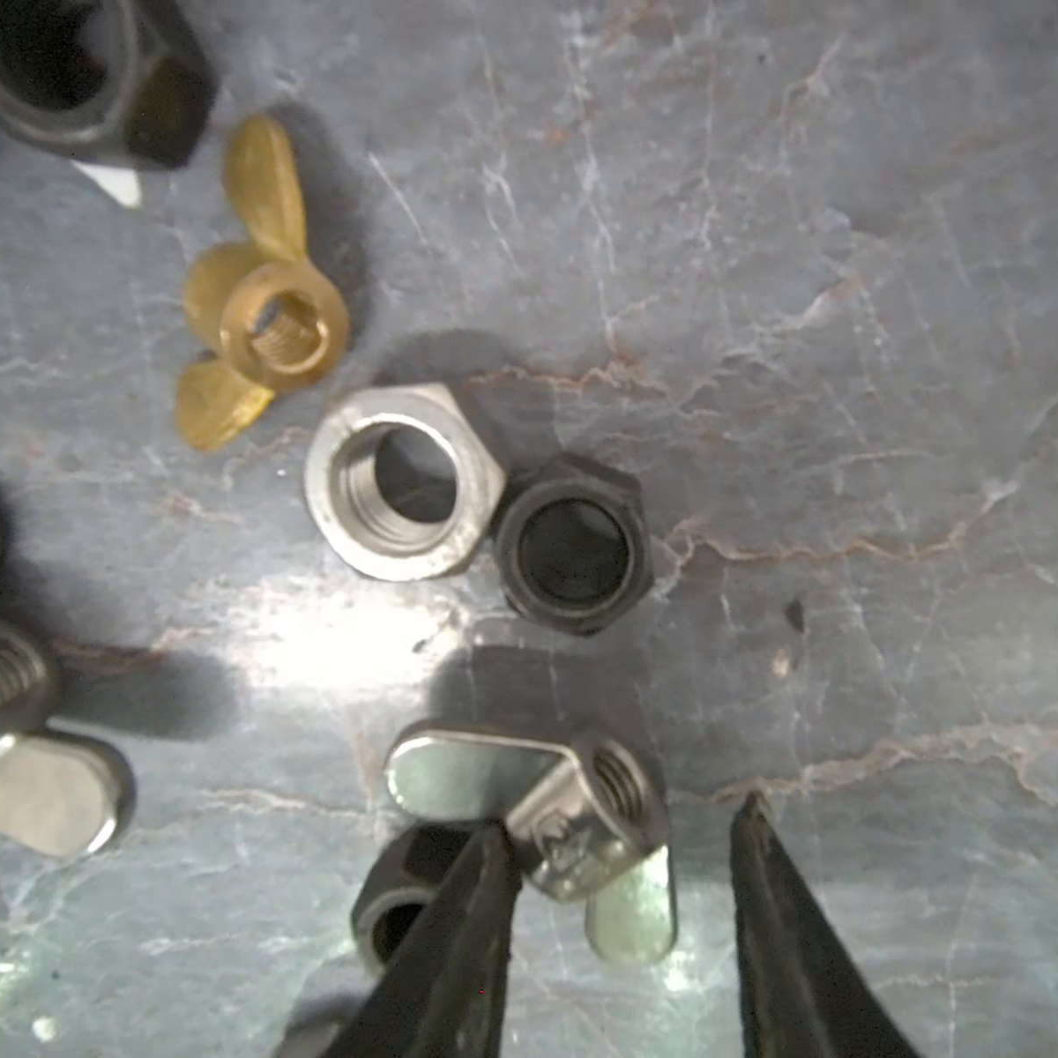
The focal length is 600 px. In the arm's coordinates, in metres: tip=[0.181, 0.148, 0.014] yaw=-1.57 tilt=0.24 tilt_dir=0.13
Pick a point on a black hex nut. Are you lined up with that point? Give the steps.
Black hex nut: at (406, 875)
Where the gripper would land: (612, 849)
Offset right in the image ≈ -0.033 m
Offset up in the image ≈ -0.005 m
Image right, in the arm's axes = (cos(yaw), sin(yaw)) = (cos(-1.57), sin(-1.57)) = (0.001, -1.000)
Image up, in the arm's axes = (-sin(yaw), cos(yaw)) = (1.000, 0.001)
Move = offset right * image right + offset up * image up = -0.033 * (0.001, -1.000) + (-0.005) * (1.000, 0.001) = (-0.005, 0.033) m
Goal = tip + move = (0.181, 0.148) + (-0.005, 0.033) = (0.176, 0.181) m
Length of the move = sqrt((-0.005)^2 + 0.033^2) = 0.033 m
Lined up (within 0.02 m)? 0.033 >= 0.02, so no
